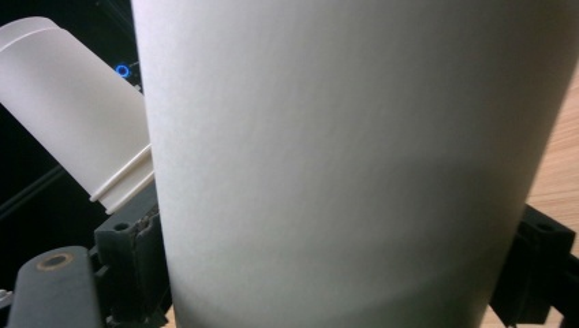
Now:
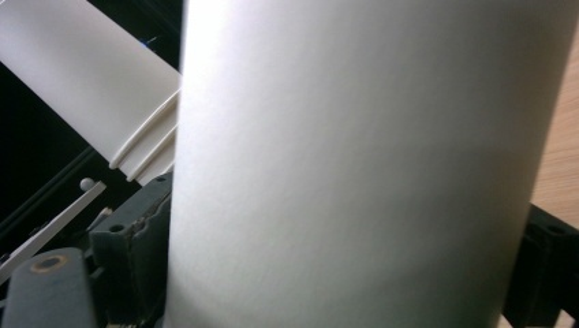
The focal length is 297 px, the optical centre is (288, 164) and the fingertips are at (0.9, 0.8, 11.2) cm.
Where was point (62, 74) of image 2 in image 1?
[53, 112]
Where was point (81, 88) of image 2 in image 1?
[70, 126]
